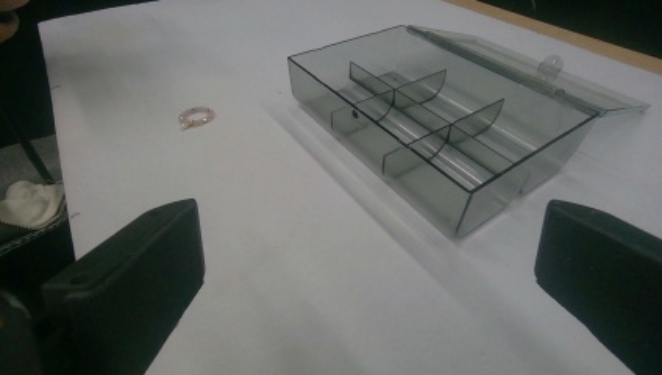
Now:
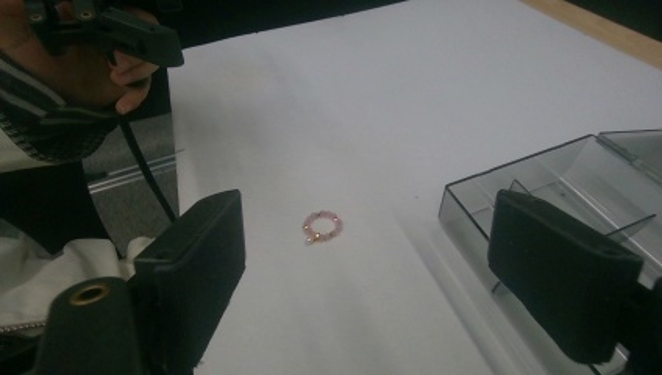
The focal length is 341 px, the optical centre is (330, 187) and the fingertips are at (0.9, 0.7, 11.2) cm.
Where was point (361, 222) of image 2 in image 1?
[231, 111]
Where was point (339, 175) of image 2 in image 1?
[213, 85]
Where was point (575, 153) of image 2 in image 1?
[396, 42]
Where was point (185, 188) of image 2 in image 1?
[61, 111]
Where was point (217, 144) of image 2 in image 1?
[98, 79]
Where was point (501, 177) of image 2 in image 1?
[338, 55]
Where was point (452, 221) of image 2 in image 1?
[309, 100]
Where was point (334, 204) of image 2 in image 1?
[207, 102]
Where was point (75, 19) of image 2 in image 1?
out of view
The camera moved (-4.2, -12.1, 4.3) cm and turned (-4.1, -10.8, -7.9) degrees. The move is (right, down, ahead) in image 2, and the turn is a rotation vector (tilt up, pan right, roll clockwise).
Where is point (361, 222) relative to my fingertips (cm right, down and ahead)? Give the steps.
Same point in image 1: (231, 111)
Lens distortion: small
With the camera's turn undone = (231, 111) rotated by (4.1, 10.8, 7.9) degrees = (309, 79)
Disparity in y = 79 - 222 = -143 px
Pixels from centre = 79 - 187 = -108 px
Depth = (focal length × move down - pixels from centre × move ahead) / disparity = (341 × (-12.1) - (-108) × 4.3) / (-143) = (-4126.1 - (-464.4)) / (-143) = -3661.7 / (-143) = 25.6 cm
Right of the camera = (x - centre x) × depth / focal length = (361 - 330) × 25.6 / 341 = 2.3 cm
Down from the camera = (y - centre y) × depth / focal length = (222 - 187) × 25.6 / 341 = 2.6 cm
From the fingertips = (right, down, depth) - fingertips = (2.3, 2.6, 25.6) - (0.9, 0.7, 11.2) = (1.4, 1.9, 14.4) cm
Between the fingers? no
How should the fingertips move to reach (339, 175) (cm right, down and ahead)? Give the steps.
Same point in image 1: (213, 85)
Lens distortion: small
With the camera's turn undone = (213, 85) rotated by (4.1, 10.8, 7.9) degrees = (295, 52)
Disparity in y = 52 - 175 = -123 px
Pixels from centre = 52 - 187 = -135 px
Depth = (focal length × move down - pixels from centre × move ahead) / disparity = (341 × (-12.1) - (-135) × 4.3) / (-123) = (-4126.1 - (-580.5)) / (-123) = -3545.6 / (-123) = 28.8 cm
Right of the camera = (x - centre x) × depth / focal length = (339 - 330) × 28.8 / 341 = 0.8 cm
Down from the camera = (y - centre y) × depth / focal length = (175 - 187) × 28.8 / 341 = -1.0 cm
From the fingertips = (right, down, depth) - fingertips = (0.8, -1.0, 28.8) - (0.9, 0.7, 11.2) = (-0.1, -1.7, 17.6) cm
Between the fingers? no
